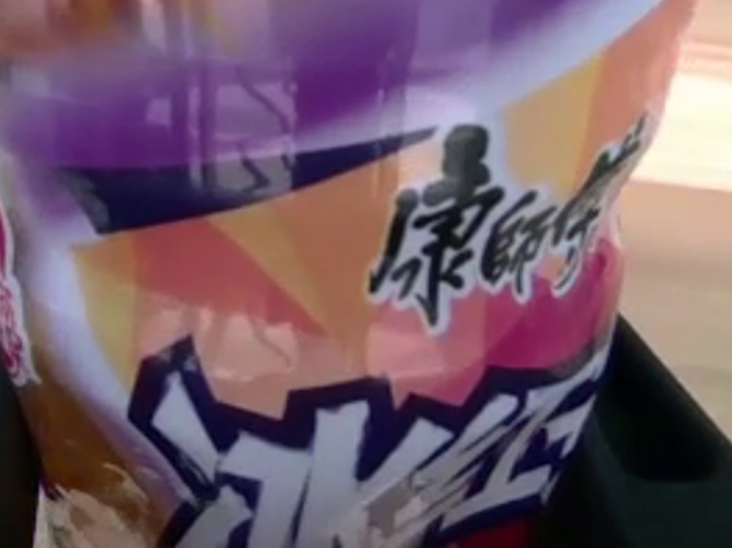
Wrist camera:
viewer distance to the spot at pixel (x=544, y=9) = 6.3 centimeters
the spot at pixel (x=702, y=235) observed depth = 59.6 centimeters
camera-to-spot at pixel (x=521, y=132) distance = 6.7 centimeters
